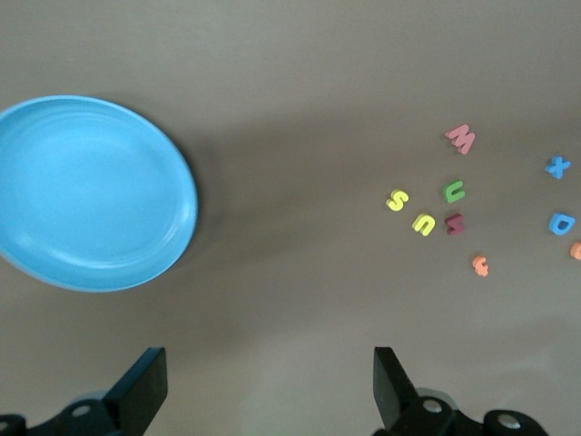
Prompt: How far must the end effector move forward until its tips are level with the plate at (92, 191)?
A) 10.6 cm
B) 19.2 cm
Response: B

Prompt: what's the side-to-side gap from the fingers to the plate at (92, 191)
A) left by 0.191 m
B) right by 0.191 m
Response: A

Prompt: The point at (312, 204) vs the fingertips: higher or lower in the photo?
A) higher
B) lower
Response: A

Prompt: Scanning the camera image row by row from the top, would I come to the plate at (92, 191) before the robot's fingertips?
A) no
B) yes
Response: B

